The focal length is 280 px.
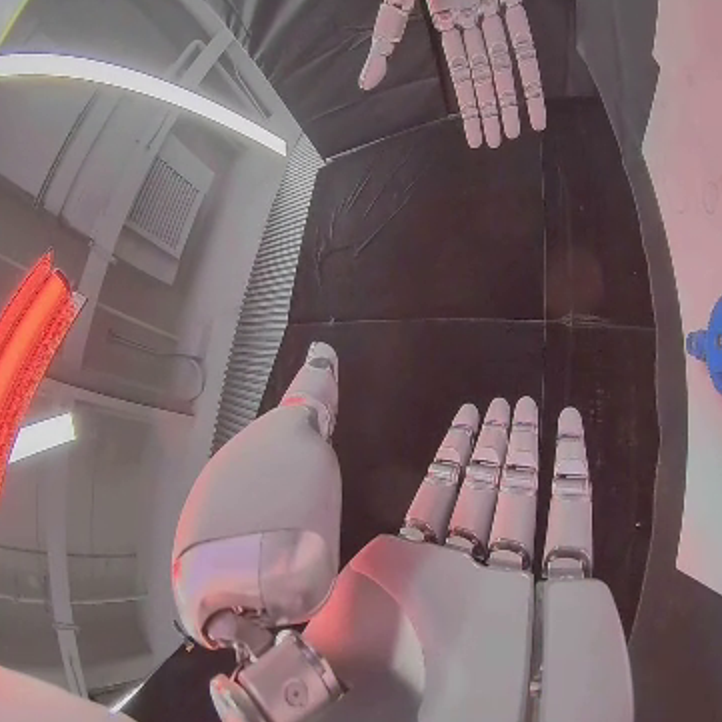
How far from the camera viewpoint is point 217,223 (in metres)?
1.955

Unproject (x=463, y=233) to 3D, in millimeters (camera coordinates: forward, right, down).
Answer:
(844, 337, -353)

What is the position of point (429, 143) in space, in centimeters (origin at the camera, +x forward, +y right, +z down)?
(103.0, 27.7, -76.9)

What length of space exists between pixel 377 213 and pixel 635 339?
3.306 ft

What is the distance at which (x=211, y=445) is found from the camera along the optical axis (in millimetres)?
1653

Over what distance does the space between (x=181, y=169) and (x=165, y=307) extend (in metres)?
0.876

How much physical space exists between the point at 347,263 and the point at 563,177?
2.879 ft

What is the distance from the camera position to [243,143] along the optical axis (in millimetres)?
2073

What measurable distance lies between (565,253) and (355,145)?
118.2 centimetres

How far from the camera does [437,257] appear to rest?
2.912 feet

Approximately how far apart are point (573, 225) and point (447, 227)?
0.423 m

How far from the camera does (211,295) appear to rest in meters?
1.856

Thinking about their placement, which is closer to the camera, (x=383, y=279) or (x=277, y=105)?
(x=383, y=279)

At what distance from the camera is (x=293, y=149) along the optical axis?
193.4 cm

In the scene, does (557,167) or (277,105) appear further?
(277,105)

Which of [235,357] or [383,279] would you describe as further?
[235,357]

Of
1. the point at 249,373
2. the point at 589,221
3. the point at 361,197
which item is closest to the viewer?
the point at 589,221

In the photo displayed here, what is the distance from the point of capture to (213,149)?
6.298 feet

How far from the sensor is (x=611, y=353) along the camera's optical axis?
17.35 inches

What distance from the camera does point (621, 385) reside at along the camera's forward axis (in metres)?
0.413

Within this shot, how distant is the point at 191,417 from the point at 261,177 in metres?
1.565

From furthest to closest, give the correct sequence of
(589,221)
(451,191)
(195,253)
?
(195,253) → (451,191) → (589,221)

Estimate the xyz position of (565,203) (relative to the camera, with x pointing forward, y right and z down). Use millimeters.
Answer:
(638, 612, -406)
